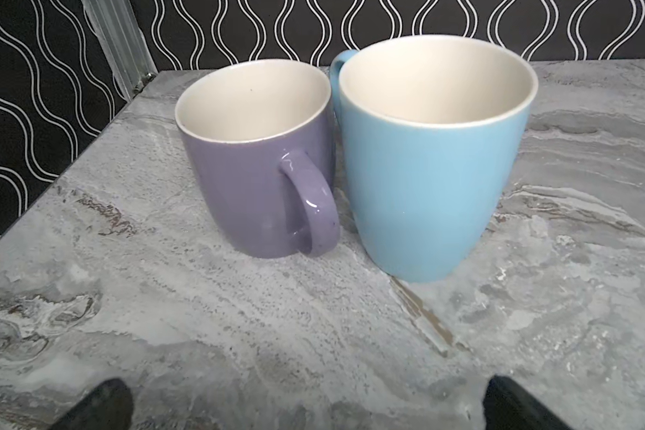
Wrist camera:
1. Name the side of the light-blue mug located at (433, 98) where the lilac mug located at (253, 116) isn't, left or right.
right
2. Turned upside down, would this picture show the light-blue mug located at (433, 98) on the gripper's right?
no
